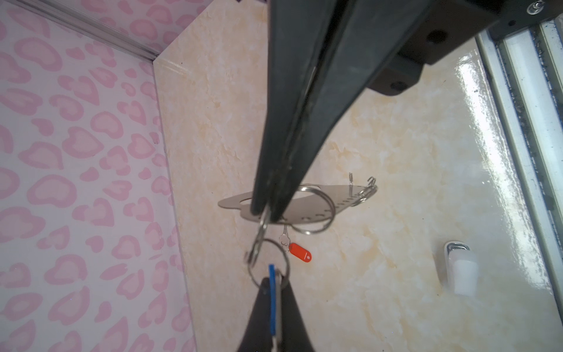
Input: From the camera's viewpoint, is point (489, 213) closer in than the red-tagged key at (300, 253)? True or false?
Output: true
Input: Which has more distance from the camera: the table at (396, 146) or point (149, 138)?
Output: That would be point (149, 138).
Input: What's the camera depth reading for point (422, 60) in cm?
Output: Around 8.9 cm.
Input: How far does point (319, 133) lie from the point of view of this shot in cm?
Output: The depth is 5.6 cm.
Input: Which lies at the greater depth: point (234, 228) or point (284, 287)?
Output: The more distant is point (234, 228).
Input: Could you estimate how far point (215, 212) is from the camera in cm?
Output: Close to 51.2 cm.
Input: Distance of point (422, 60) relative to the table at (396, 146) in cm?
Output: 24.9 cm or so.
